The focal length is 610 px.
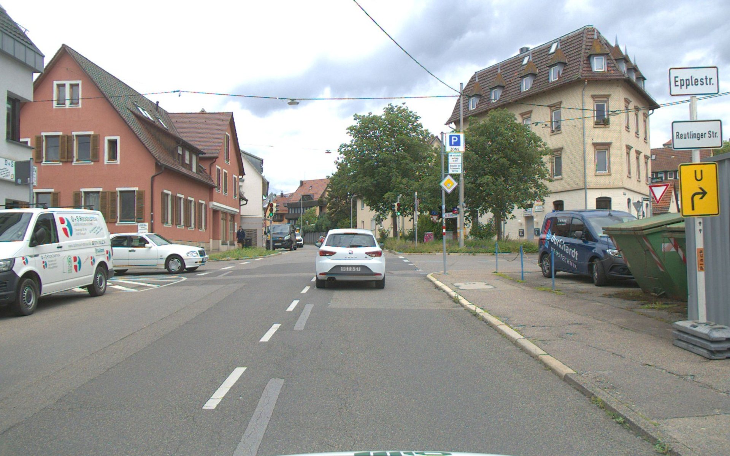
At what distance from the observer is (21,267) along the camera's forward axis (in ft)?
36.1

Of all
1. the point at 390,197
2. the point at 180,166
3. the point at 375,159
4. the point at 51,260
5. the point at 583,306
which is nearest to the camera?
the point at 583,306

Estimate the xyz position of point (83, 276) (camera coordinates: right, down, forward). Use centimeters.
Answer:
(-621, 107, 1324)

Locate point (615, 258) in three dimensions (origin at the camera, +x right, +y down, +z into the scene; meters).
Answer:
(5.55, 0.74, 13.92)

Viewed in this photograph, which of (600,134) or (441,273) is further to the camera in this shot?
(600,134)

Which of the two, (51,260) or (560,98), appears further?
(560,98)

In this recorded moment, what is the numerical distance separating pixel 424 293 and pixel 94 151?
74.7 feet

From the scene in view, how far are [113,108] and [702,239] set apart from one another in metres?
28.8

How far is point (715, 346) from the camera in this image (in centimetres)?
663

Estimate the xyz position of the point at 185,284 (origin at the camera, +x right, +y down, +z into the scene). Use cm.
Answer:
(-521, 161, 1728)

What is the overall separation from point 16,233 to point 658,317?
1210 centimetres

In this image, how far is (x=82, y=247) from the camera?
1335 centimetres

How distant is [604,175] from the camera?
4360cm

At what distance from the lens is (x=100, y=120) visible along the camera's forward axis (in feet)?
101

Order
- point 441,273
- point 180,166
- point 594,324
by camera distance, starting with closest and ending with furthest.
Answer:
point 594,324 < point 441,273 < point 180,166

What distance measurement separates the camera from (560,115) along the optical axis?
4561 centimetres

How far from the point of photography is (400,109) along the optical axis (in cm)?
4822

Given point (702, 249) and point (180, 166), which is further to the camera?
point (180, 166)

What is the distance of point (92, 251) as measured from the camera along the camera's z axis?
45.4 feet

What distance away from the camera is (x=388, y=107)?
48471mm

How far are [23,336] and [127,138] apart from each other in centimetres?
2369

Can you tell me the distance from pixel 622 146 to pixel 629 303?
118 ft

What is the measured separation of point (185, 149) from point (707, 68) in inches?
1250
